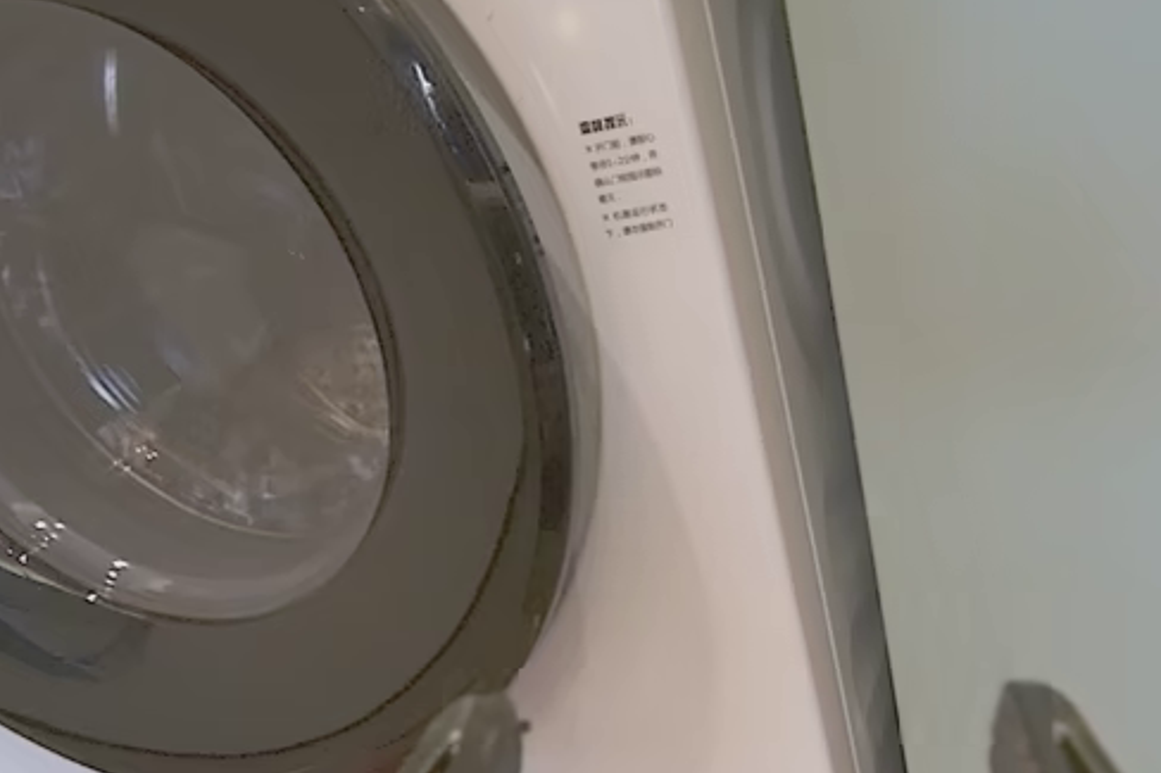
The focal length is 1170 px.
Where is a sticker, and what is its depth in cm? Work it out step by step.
Position in the image: (624, 158)
Edge pixels: (615, 116), (639, 235)
Size in pixels = √((639 − 615)² + (235 − 116)²) = 121 px
Actual size ≈ 4.7 cm
Distance = focal length × actual size ÷ size in pixels = 1170 × 4.7 ÷ 121 = 45.4 cm
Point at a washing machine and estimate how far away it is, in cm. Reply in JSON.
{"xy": [129, 51], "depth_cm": 48.8}
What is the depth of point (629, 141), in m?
0.460
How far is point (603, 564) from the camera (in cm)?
56.5
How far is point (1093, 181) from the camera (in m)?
0.450
